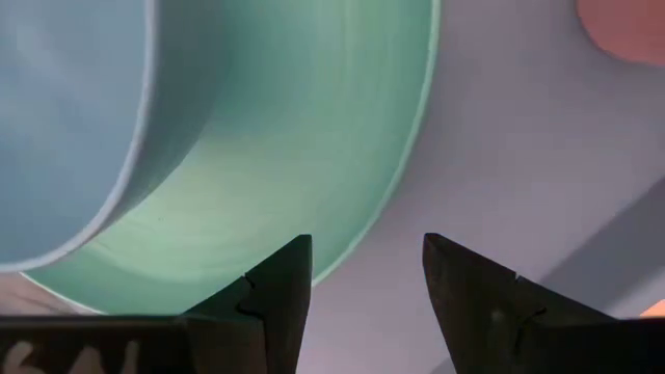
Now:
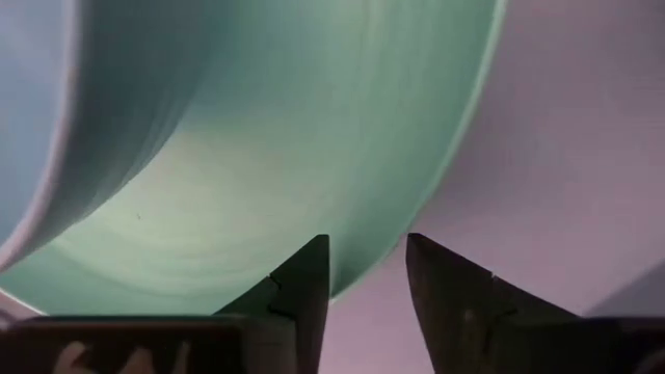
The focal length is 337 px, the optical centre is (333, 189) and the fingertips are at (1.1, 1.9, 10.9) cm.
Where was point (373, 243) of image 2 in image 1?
[350, 228]
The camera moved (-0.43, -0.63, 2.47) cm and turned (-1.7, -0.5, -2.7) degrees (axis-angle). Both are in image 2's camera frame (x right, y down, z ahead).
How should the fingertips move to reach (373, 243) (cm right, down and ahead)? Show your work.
Match in image 1: (350, 228)
Lens distortion: small
Without the rotation = (350, 228) rotated by (1.7, 0.5, 2.7) degrees = (351, 219)
Shift in y = 219 - 243 = -24 px
Pixels from centre = 219 - 189 = 30 px
Depth = (focal length * move down - pixels from centre * move ahead) / shift = (337 * (-0.63) - 30 * 2.47) / (-24) = (-212.31 - 74.1) / (-24) = -286.41 / (-24) = 11.9 cm
Right of the camera = (x - centre x) * depth / focal length = (373 - 333) * 11.9 / 337 = 1.4 cm
Down from the camera = (y - centre y) * depth / focal length = (243 - 189) * 11.9 / 337 = 1.9 cm
Offset = (right, down, depth) - fingertips = (1.4, 1.9, 11.9) - (1.1, 1.9, 10.9) = (0.3, 0.0, 1.0) cm
Between the fingers? maybe
